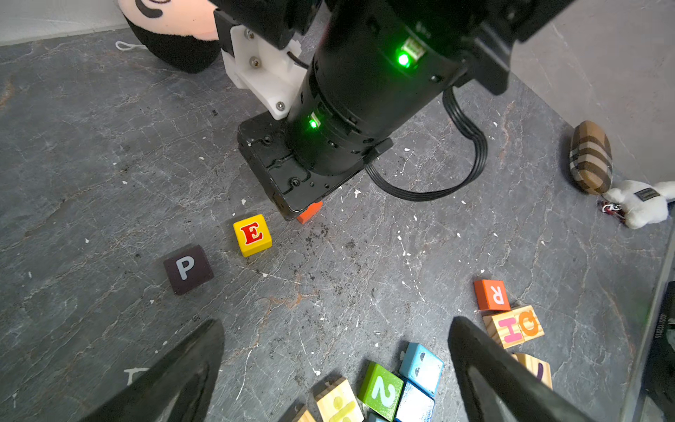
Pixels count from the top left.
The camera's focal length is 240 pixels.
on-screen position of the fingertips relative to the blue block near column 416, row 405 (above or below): Above
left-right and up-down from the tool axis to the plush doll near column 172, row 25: Left by 17.3 cm, up by 13.1 cm
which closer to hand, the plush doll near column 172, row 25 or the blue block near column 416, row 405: The blue block
